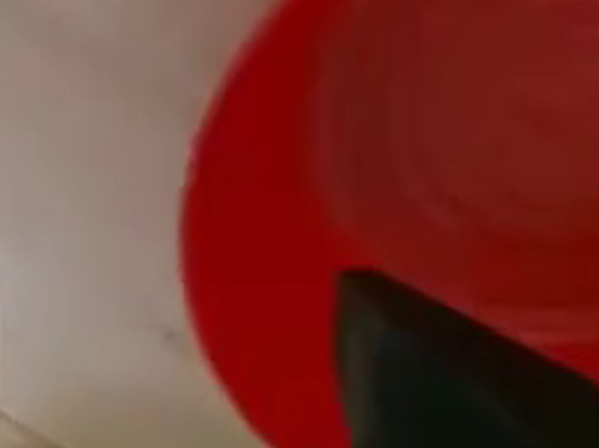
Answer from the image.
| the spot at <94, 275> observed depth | 20.0 centimetres |
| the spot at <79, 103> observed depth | 17.8 centimetres |
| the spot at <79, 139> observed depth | 18.2 centimetres |
